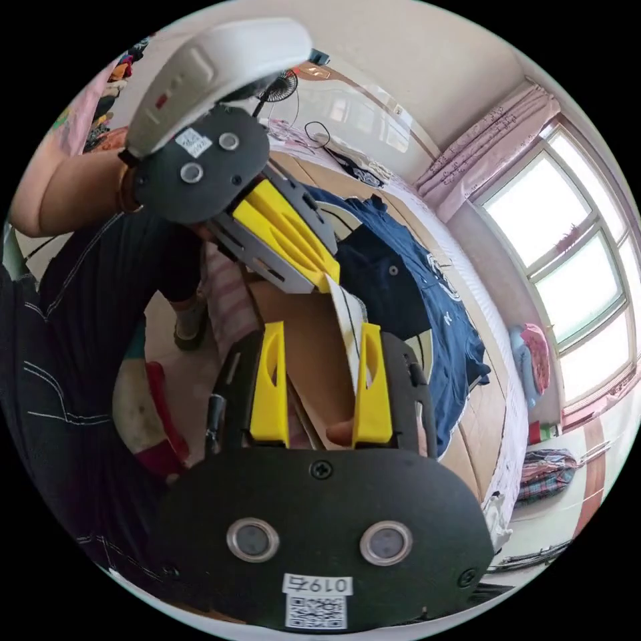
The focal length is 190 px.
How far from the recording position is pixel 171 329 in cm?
71.0

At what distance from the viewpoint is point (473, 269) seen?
5.005ft

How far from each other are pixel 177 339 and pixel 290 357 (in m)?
0.739

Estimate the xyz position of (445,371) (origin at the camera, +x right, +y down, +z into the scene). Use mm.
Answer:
(267, 101, 352)

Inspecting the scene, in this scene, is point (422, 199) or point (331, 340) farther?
point (422, 199)

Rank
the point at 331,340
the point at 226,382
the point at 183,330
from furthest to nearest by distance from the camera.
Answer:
1. the point at 183,330
2. the point at 331,340
3. the point at 226,382

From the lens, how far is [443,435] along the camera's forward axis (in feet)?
0.867

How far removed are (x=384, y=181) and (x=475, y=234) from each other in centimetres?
157.4

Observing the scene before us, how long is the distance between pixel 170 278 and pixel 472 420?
34.14 inches

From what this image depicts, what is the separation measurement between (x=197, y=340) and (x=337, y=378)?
749 mm

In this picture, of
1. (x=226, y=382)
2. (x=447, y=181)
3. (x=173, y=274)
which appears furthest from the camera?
(x=447, y=181)

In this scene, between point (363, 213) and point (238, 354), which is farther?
point (363, 213)

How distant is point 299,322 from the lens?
0.819 feet

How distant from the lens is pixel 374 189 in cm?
81.1

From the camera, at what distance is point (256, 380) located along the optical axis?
0.252 feet

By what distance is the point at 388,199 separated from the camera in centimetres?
84.3

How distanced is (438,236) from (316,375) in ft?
4.830

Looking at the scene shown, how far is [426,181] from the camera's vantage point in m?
1.645

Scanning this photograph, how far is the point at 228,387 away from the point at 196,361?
2.753 feet

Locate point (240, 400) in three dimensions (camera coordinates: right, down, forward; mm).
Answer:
(-34, 31, 69)

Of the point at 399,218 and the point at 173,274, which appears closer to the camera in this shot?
the point at 173,274

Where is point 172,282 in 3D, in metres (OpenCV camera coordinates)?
(-0.402, -0.115, 0.401)

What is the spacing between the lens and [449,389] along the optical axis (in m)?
0.333
